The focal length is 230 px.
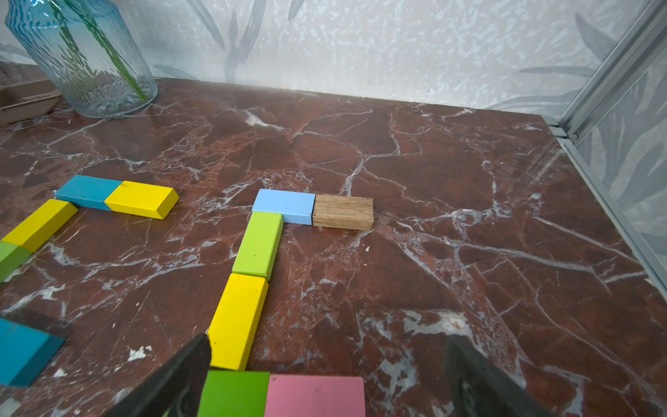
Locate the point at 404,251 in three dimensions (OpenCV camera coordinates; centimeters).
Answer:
(7.5, 3.7, 22.3)

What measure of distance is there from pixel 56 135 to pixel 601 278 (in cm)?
66.2

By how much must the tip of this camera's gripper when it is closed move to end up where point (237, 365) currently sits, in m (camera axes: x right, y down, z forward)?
(-0.059, 0.046, 0.061)

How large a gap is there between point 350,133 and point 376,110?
0.249 feet

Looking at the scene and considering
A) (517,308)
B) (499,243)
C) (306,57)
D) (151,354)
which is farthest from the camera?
(306,57)

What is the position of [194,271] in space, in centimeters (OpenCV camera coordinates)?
(-11.8, 5.2, 21.0)

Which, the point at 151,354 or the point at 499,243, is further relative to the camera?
the point at 499,243

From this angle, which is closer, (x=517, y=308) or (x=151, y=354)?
(x=151, y=354)

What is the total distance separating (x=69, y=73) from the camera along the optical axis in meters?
0.32

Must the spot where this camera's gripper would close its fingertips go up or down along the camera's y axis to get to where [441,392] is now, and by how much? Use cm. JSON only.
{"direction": "down", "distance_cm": 6.5}

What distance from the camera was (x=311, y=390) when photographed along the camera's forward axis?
14.8 centimetres

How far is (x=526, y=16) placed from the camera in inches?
12.80

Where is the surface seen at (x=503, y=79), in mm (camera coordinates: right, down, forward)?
(286, -195, 376)

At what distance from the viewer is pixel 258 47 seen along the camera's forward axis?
0.41 metres

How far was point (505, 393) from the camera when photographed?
0.07m

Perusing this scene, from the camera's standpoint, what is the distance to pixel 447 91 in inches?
15.87

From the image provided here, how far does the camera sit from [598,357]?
0.17m

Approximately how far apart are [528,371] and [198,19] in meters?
0.60

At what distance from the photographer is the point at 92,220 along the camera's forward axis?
24.4cm

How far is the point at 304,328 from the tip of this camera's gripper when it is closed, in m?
0.10

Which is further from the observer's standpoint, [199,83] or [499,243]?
[199,83]

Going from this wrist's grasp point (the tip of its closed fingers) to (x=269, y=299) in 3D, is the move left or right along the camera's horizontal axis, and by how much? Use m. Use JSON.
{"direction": "left", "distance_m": 0.048}

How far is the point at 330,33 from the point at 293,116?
14.4cm

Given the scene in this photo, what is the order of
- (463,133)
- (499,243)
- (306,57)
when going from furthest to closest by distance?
(306,57) → (463,133) → (499,243)

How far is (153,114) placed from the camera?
1.211ft

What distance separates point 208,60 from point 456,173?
472 mm

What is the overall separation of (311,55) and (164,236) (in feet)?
1.16
